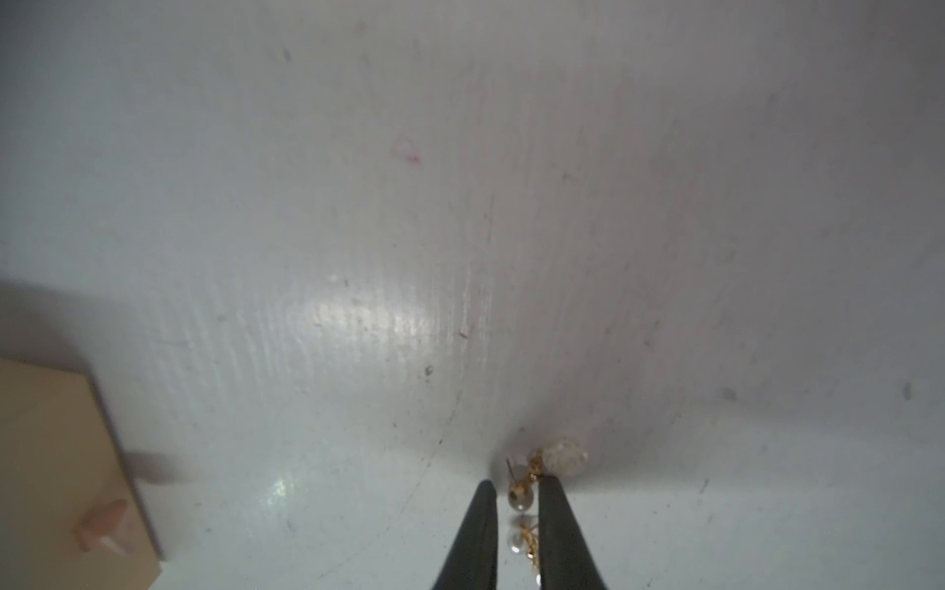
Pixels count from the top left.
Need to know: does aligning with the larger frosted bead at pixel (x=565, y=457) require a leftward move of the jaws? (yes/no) no
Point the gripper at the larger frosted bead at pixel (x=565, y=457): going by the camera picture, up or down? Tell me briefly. Needs to go up.
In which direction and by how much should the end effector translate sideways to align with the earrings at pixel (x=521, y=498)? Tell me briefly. 0.006 meters to the right, roughly.
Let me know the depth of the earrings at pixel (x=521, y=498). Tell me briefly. About 0.094 meters.
